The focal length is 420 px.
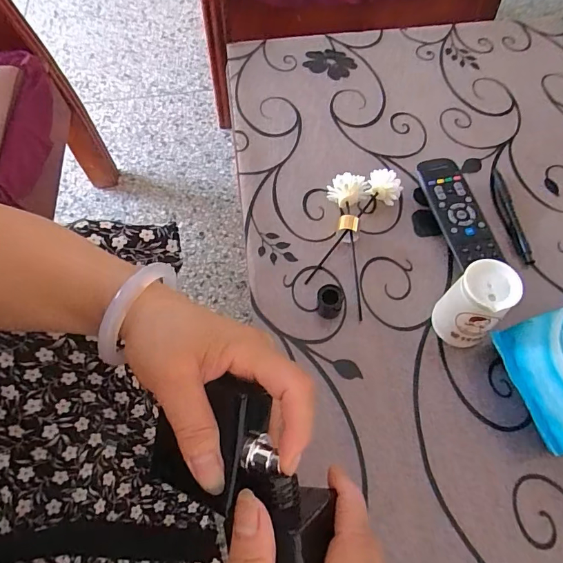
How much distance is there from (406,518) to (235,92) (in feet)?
1.788

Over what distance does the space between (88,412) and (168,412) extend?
201 millimetres

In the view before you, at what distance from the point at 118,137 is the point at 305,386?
1116mm

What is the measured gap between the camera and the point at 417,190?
49.6 cm

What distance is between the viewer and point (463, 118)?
1.831ft

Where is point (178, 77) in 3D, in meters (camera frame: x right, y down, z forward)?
(-0.311, -0.616, 1.263)

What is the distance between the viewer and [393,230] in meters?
0.466

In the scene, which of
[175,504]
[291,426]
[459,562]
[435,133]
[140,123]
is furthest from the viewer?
[140,123]

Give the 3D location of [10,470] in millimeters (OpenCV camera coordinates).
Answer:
(-225, 157, 346)

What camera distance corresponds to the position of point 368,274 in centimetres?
43.8

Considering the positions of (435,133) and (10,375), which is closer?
(10,375)

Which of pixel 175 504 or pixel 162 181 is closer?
pixel 175 504

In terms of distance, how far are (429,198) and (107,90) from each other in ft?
3.694

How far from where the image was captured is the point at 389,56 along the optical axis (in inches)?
24.86

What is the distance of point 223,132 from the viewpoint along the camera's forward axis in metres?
1.135

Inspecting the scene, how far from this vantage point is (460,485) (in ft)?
1.113

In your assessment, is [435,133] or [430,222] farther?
[435,133]

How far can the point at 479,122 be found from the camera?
556 mm

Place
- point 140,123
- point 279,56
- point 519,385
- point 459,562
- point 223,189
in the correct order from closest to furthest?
point 459,562, point 519,385, point 279,56, point 223,189, point 140,123

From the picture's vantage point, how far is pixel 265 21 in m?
0.903

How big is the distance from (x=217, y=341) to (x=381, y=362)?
0.214 metres

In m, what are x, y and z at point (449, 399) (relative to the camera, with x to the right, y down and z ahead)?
(0.150, 0.105, 0.372)

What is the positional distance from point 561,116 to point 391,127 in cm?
23.9
